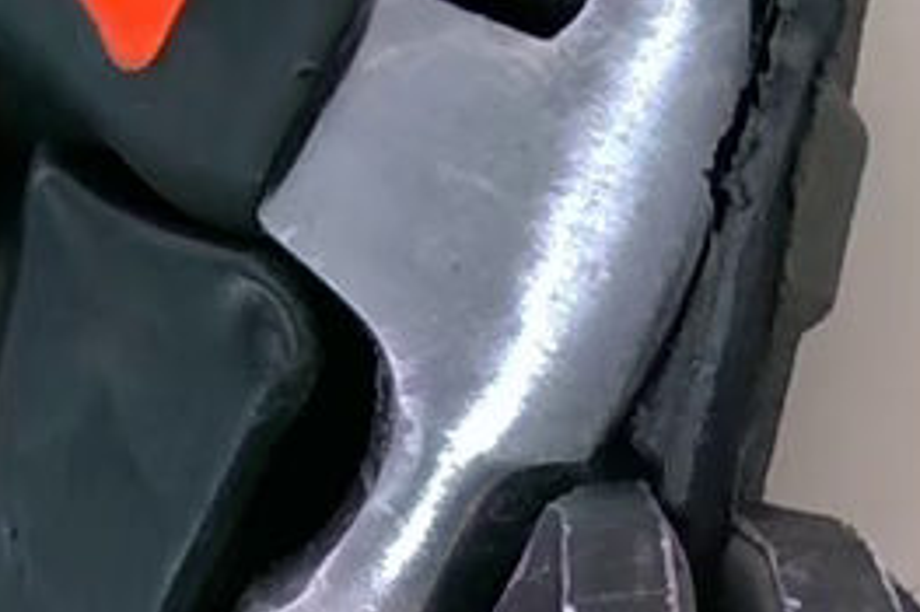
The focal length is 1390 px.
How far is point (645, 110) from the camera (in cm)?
10.0
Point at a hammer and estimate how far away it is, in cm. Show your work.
Pixel: (501, 187)
Endpoints: (313, 129), (672, 318)
Span in pixels = √((672 − 313)² + (318 − 129)²) = 406 px
Real span ≈ 3.2 cm
Depth = focal length × real span ÷ span in pixels = 1390 × 3.2 ÷ 406 = 11.0 cm
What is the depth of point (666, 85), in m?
0.099
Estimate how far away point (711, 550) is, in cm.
9.8
